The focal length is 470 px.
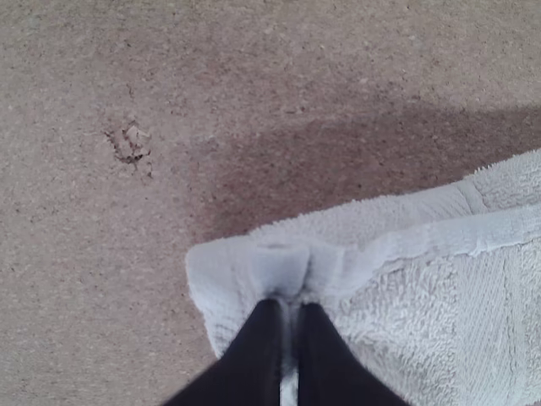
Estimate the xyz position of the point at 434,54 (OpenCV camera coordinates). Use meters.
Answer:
(0.047, -0.052, 0.140)

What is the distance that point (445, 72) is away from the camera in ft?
0.465

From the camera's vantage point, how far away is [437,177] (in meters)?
0.147

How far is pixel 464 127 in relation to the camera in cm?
14.5

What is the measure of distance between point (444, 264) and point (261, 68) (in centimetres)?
8.1

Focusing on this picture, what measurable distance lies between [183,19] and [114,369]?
4.77 inches

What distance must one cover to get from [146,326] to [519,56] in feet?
0.534

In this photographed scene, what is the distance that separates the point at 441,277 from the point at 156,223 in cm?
8.9

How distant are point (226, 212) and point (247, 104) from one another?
34mm

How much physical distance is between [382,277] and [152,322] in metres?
0.076

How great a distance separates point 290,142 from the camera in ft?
0.463

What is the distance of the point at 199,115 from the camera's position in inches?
5.40

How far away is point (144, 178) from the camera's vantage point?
0.454 feet

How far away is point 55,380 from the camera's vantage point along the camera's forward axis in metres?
0.145

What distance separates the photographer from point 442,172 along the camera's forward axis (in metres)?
0.147

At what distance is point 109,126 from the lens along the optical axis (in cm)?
13.5

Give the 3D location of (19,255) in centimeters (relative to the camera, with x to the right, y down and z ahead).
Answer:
(-9.6, 1.5, 13.7)

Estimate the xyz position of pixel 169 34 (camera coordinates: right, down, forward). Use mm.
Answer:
(-38, -55, 132)
